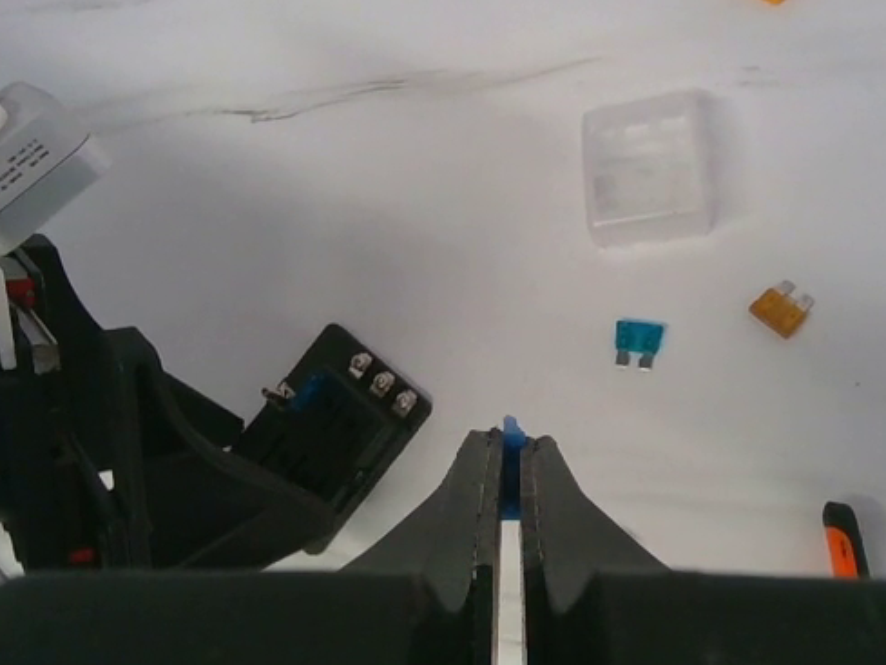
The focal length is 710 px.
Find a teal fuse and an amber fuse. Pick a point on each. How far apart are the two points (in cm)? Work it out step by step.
Teal fuse: pixel (640, 341), depth ≈ 29.3 cm
Amber fuse: pixel (778, 305), depth ≈ 27.9 cm
Offset in the image plane ≈ 5.4 cm
Depth offset = 29.3 − 27.9 = 1.4 cm
Total distance = √(offset in the image plane² + depth offset²) = √(5.4² + 1.4²) = 5.6 cm
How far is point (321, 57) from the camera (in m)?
0.394
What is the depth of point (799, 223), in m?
0.287
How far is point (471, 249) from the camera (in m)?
0.331
